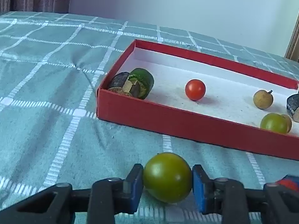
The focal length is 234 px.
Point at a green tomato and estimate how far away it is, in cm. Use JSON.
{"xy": [167, 176], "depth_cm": 13.6}
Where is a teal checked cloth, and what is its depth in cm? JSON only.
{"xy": [3, 89], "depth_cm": 22.3}
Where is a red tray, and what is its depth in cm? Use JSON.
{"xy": [206, 130], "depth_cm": 21.7}
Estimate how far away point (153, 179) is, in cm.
13.8
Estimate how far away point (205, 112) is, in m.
0.277
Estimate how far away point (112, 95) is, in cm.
20.5
